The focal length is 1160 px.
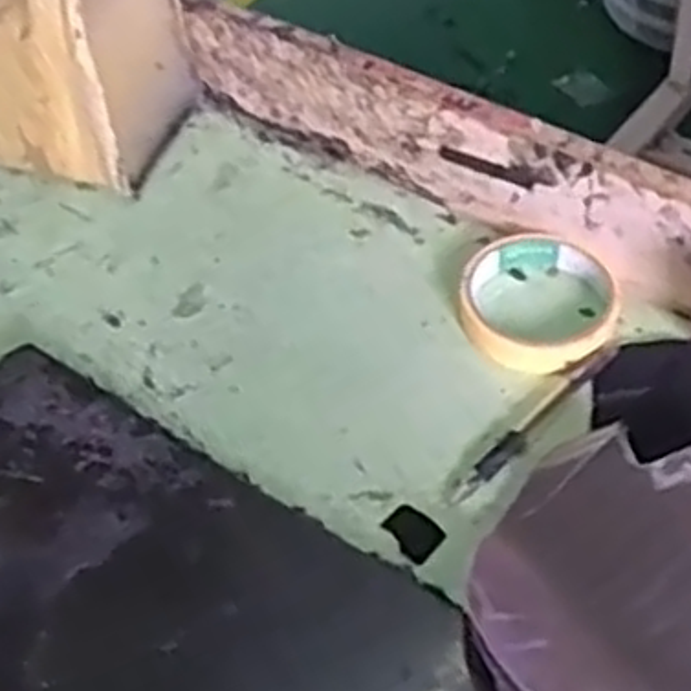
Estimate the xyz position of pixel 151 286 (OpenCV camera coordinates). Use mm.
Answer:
(-116, -35, 695)

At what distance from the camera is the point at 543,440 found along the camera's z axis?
1.964 feet

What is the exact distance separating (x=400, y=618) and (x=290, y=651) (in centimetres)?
4.9

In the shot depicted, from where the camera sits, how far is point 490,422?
608 millimetres

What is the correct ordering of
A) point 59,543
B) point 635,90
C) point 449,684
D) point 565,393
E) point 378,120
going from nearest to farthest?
point 449,684 → point 59,543 → point 565,393 → point 378,120 → point 635,90

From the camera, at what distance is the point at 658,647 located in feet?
1.600

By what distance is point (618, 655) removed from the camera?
490mm

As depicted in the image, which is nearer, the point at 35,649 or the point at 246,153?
the point at 35,649

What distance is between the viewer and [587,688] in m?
0.473

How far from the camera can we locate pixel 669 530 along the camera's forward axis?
515 millimetres

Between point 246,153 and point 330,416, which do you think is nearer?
point 330,416

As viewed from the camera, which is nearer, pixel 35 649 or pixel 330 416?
pixel 35 649

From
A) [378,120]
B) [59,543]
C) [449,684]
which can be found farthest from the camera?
[378,120]

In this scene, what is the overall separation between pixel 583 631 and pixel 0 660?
248 mm

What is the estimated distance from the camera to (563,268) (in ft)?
2.224

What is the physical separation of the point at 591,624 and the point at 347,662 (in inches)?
4.10

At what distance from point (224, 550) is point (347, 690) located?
0.089 metres

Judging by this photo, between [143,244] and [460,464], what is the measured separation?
0.253 meters

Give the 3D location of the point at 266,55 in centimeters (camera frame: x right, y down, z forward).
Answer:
(-5.2, -18.8, 74.2)

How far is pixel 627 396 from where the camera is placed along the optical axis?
23.87 inches

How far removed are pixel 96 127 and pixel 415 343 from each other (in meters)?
0.238

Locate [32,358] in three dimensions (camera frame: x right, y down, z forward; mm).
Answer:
(-167, 6, 627)

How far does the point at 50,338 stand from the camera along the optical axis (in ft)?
2.213
